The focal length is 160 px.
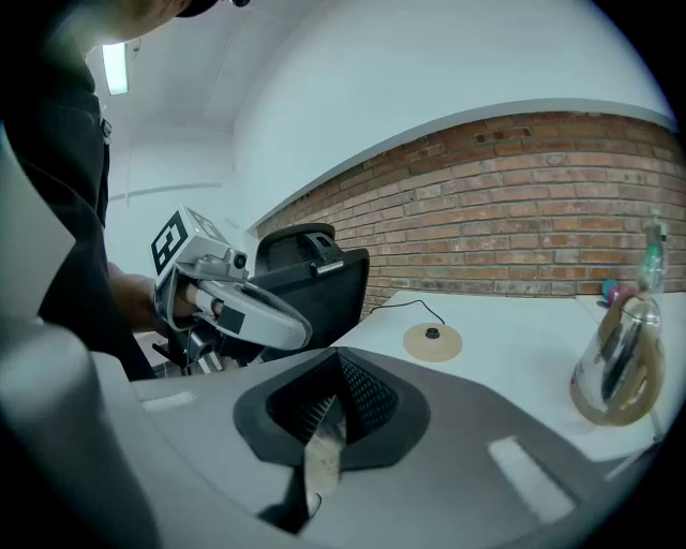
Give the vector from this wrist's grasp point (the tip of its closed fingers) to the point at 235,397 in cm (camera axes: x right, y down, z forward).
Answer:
(-3.0, -0.7, -6.5)

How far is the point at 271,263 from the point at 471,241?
28.70 inches

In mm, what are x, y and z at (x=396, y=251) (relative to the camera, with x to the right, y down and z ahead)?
(281, -76, 785)

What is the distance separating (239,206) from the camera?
6.037 ft

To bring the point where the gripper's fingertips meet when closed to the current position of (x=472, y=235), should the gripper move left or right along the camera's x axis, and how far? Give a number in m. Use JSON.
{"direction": "right", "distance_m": 0.528}

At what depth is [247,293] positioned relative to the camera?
0.164 m

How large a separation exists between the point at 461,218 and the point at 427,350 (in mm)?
520

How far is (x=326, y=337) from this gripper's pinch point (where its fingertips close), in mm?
540

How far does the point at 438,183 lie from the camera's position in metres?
0.569

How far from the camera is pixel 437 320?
47.4 centimetres

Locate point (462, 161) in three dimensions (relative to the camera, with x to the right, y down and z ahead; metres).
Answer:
(0.480, -0.412, 0.478)

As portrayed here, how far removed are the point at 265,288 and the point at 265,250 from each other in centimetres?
13.1

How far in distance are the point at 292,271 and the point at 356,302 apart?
35.9 centimetres

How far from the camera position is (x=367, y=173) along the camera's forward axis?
78.3 cm

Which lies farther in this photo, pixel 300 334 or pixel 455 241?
pixel 455 241

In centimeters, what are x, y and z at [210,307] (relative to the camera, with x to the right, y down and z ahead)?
(-11.5, 3.6, 12.0)

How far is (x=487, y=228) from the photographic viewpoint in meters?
0.484

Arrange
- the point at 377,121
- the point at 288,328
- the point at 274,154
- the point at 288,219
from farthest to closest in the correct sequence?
the point at 288,219
the point at 274,154
the point at 377,121
the point at 288,328

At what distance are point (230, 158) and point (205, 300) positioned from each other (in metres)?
2.590

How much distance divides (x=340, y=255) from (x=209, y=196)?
2.109 meters

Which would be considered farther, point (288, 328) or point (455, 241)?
point (455, 241)

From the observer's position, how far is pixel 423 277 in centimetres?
70.9

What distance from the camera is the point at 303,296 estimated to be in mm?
459

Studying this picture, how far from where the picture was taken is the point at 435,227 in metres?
0.626

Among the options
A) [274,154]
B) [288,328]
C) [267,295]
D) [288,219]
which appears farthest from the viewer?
[288,219]

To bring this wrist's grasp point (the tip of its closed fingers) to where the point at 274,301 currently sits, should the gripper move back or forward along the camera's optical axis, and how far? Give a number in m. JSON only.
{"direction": "forward", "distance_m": 0.070}

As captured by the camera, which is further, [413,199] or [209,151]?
[209,151]
